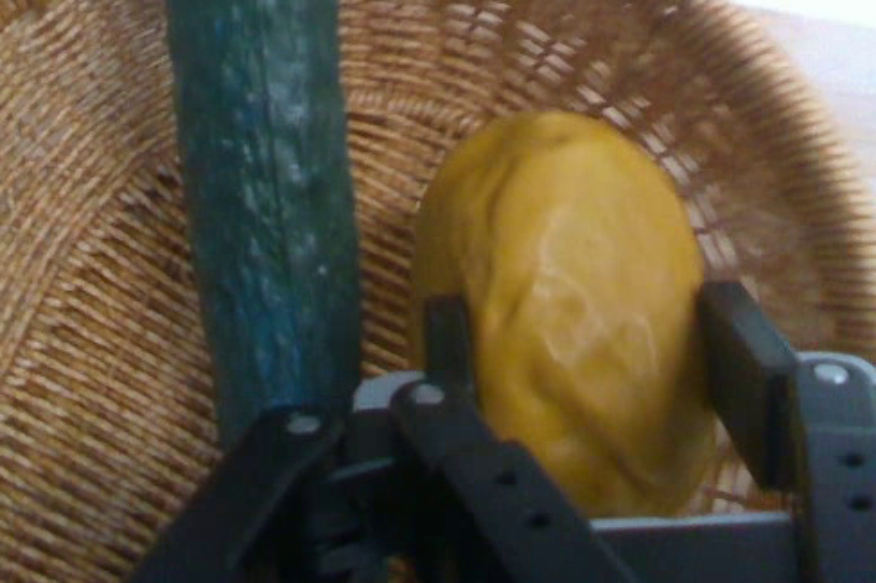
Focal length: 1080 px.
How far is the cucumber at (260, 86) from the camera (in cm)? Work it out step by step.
Actual span: about 3.6 cm
Endpoints: (177, 93), (340, 81)
Span in the image = sqrt((340 - 177)^2 + (93 - 81)^2) = 163 px
Distance = focal length * actual span / span in the image = 1080 * 3.6 / 163 = 23.9 cm
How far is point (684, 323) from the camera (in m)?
0.180
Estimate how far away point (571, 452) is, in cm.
16.7
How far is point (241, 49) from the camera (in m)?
0.232
